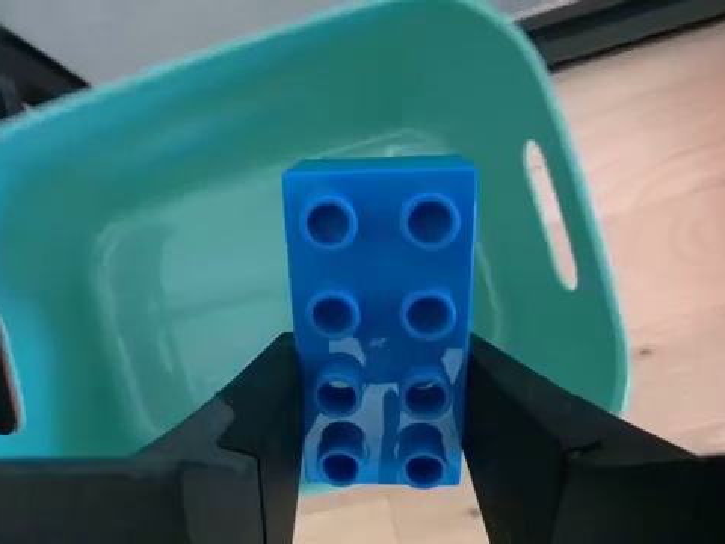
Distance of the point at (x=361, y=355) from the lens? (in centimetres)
approx. 8.6 cm
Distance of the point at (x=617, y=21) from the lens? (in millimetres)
approx. 196 mm
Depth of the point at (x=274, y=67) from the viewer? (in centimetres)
approx. 15.6 cm
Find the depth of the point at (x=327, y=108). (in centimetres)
approx. 18.9 cm
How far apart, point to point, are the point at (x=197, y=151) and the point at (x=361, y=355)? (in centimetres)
approx. 13.9 cm
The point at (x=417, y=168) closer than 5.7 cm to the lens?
no
